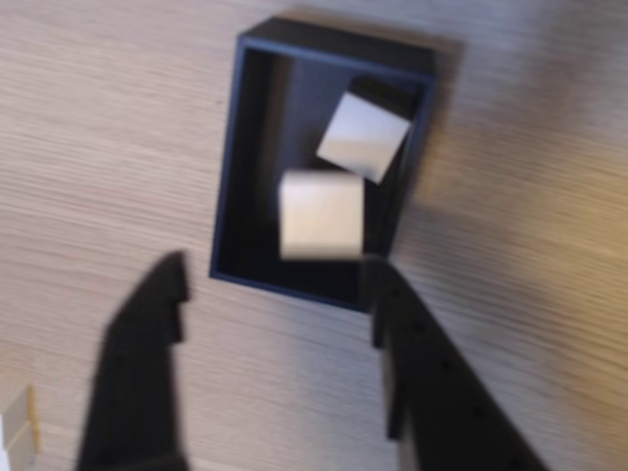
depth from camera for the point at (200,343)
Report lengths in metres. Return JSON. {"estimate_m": 0.212}
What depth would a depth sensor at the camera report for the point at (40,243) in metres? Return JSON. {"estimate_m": 0.202}
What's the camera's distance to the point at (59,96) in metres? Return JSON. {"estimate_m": 0.179}
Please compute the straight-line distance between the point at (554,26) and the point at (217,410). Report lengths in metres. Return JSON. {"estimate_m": 0.273}
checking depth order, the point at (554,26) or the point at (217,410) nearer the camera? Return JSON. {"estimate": "point at (554,26)"}
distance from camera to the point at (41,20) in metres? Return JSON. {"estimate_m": 0.170}
